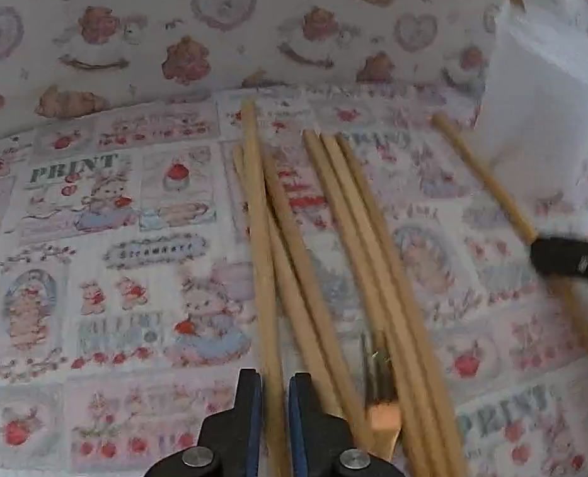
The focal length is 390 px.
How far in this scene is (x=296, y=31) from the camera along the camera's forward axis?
22.3 cm

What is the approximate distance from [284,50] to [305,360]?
0.195m

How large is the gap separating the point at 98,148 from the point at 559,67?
9.98 inches

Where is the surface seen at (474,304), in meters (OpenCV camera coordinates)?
(0.083, 0.028, 0.162)

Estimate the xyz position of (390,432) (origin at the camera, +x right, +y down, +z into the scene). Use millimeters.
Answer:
(34, 64, 116)

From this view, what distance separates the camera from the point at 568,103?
0.157 meters

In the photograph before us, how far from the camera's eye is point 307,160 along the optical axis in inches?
8.24

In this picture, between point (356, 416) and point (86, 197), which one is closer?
point (356, 416)

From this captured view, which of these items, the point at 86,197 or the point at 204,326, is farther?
the point at 86,197

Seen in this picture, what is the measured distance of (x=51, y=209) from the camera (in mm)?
171

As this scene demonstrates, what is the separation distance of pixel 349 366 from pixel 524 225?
13.8 cm

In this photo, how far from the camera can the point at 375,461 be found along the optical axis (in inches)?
2.91

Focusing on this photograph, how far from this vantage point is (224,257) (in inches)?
6.41

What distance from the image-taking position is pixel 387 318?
0.148m

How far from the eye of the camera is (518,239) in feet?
0.631

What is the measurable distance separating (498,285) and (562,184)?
108mm

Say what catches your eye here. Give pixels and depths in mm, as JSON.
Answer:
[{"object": "fork", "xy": [380, 392], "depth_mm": 127}]

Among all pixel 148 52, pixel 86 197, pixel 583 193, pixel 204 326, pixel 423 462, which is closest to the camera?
pixel 423 462
